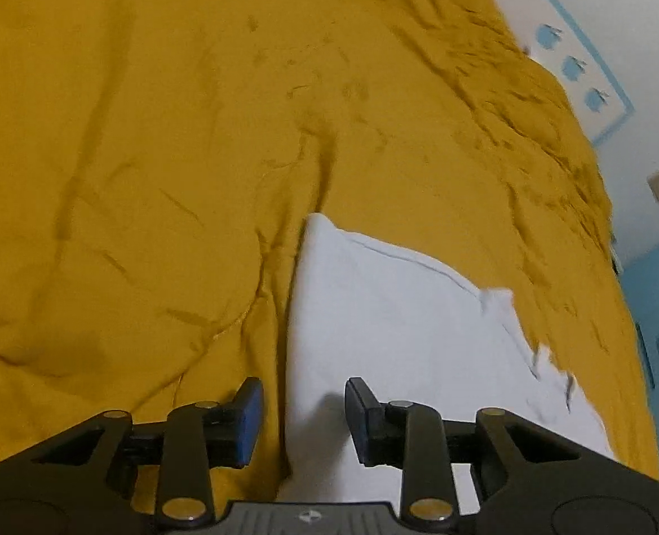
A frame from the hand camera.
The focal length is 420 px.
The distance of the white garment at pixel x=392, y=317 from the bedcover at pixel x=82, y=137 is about 190mm.
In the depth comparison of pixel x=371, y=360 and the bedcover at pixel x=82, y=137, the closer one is the bedcover at pixel x=82, y=137.
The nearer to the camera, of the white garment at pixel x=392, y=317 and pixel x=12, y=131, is pixel x=12, y=131.
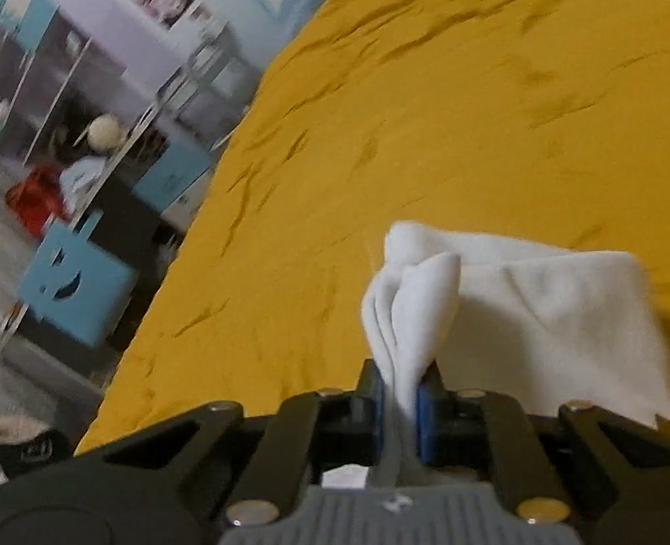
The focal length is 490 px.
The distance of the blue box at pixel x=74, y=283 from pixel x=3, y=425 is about 751mm.
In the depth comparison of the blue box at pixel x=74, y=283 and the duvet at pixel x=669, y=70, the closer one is the duvet.
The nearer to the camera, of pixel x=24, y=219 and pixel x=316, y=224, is pixel x=316, y=224.
